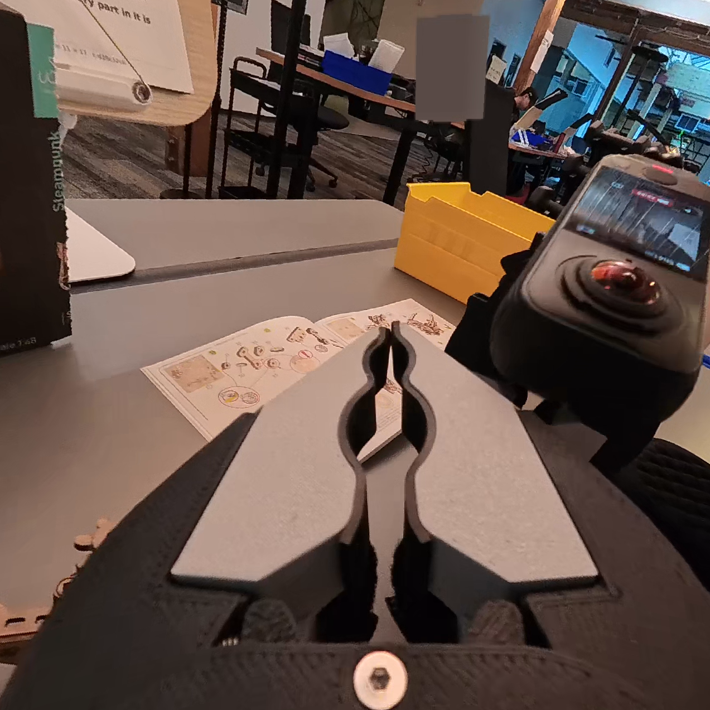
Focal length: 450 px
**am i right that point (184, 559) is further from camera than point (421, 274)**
no

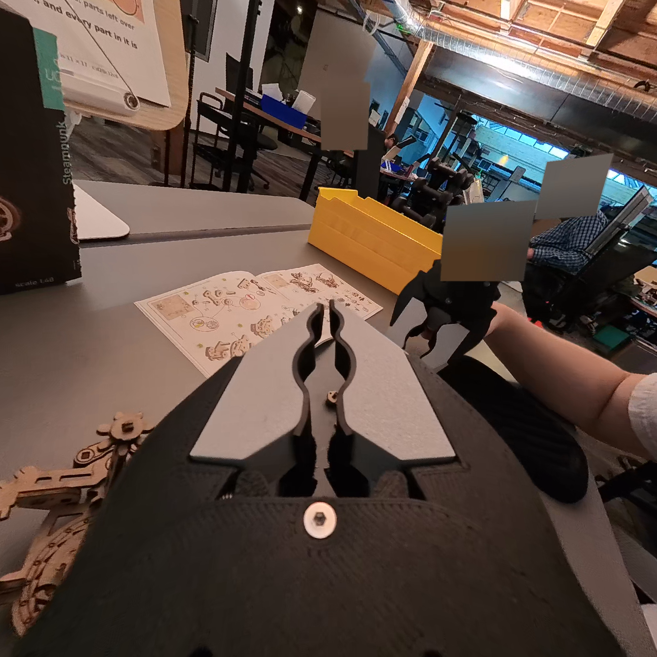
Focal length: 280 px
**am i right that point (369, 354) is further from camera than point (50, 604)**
yes

